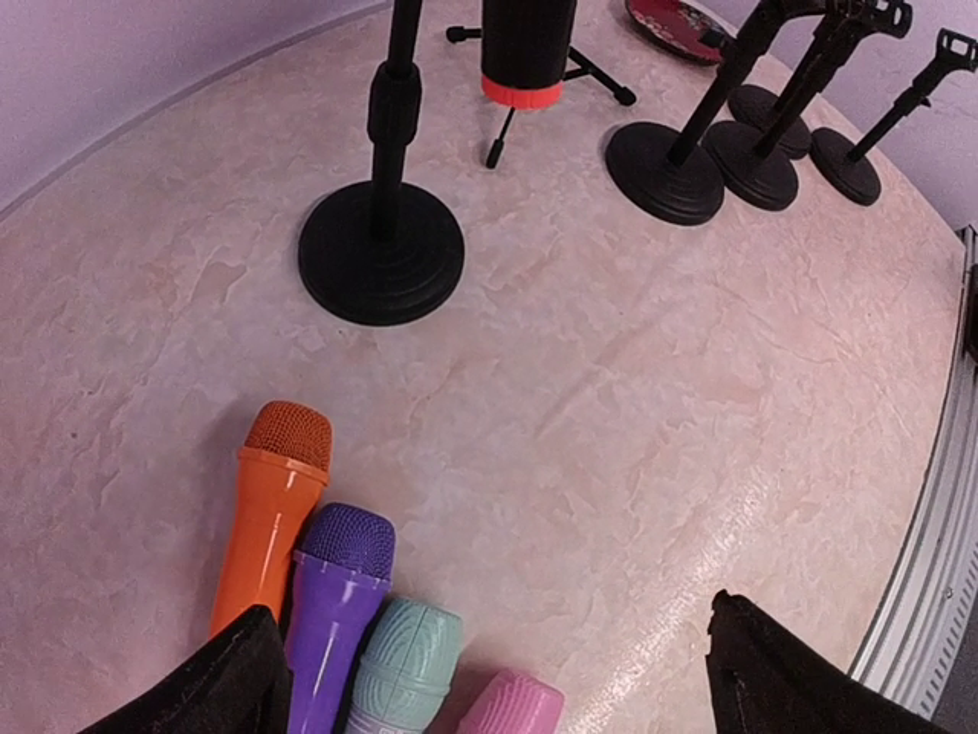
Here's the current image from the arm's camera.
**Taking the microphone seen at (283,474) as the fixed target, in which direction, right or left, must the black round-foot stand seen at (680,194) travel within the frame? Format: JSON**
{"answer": "left"}

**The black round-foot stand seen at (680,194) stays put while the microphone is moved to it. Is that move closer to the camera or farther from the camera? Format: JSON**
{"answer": "farther"}

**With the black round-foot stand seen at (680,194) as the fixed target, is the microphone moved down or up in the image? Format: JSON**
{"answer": "up"}

